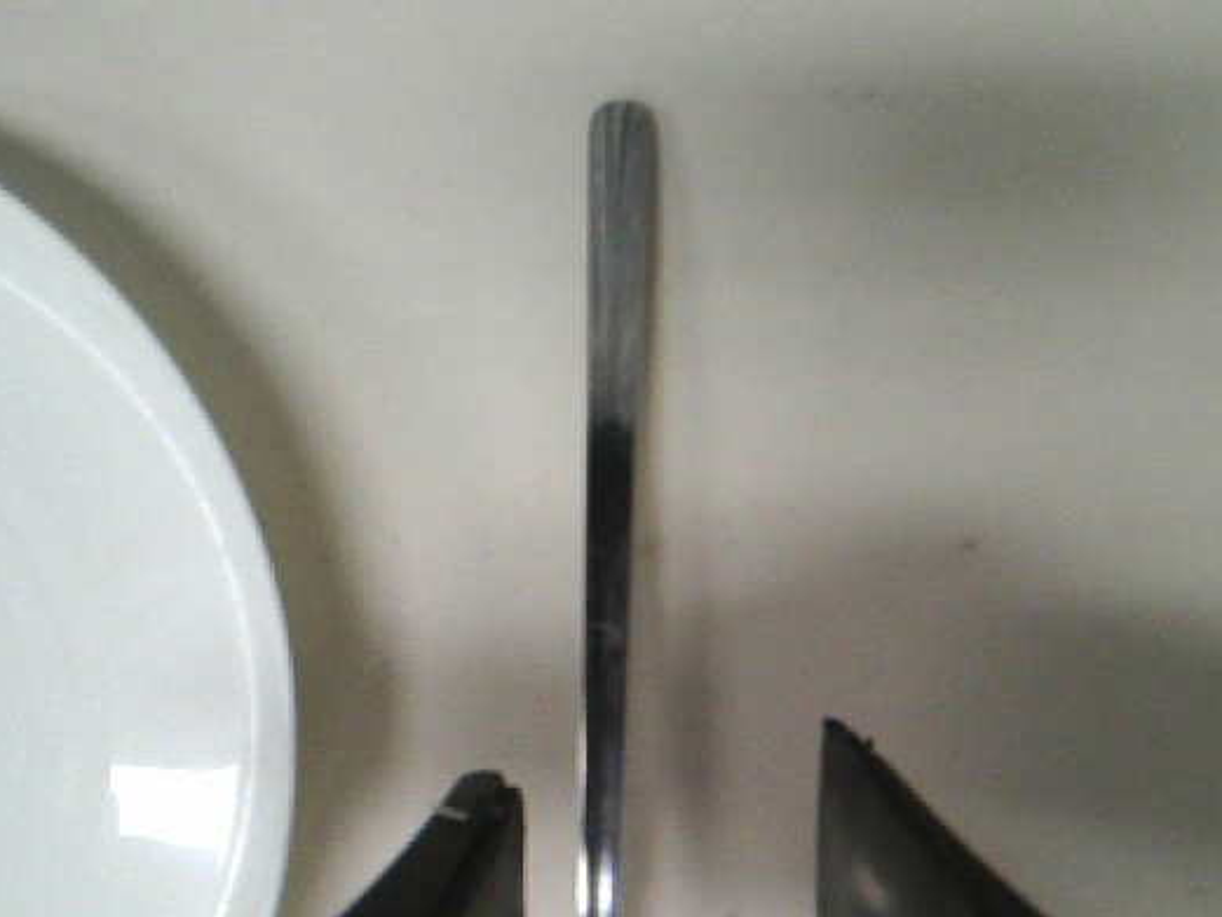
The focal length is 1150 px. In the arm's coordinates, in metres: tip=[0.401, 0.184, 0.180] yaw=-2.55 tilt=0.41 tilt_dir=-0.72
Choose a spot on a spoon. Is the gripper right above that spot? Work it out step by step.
Spoon: pixel (629, 151)
Spot straight below the gripper: (724, 764)
Error right in the image ~ -0.010 m
Error up in the image ~ 0.090 m
Image right, in the arm's axes = (cos(yaw), sin(yaw)) = (cos(-2.55), sin(-2.55)) = (-0.830, -0.558)
Image up, in the arm's axes = (-sin(yaw), cos(yaw)) = (0.558, -0.830)
Move = error right * image right + error up * image up = -0.010 * (-0.830, -0.558) + 0.090 * (0.558, -0.830) = (0.059, -0.069) m
Target = tip + move = (0.401, 0.184) + (0.059, -0.069) = (0.460, 0.115) m
Distance to move = sqrt(0.059**2 + (-0.069)**2) = 0.091 m
Lined up (within 0.02 m)? 0.091 >= 0.02, so no
